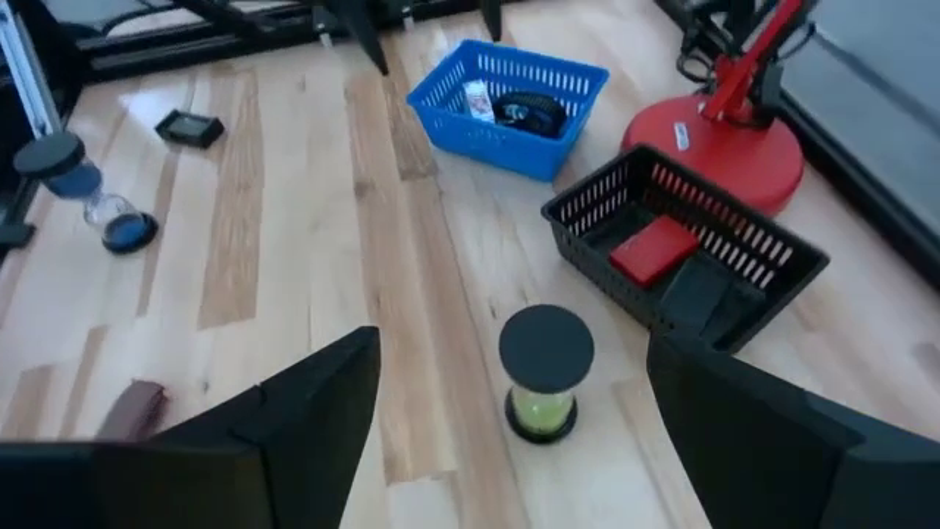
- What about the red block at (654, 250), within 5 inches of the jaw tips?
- no
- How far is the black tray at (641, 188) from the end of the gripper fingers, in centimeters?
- It's 32.3 centimeters.
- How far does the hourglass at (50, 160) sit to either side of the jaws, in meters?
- Looks like 0.320 meters left.
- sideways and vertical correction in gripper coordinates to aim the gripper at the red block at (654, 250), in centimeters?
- Move the gripper 12.6 centimeters right and 5.8 centimeters down.
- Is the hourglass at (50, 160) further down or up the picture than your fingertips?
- In the picture, the hourglass at (50, 160) appears further up.
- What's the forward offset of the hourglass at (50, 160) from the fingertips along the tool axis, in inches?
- Approx. 10.1 inches.
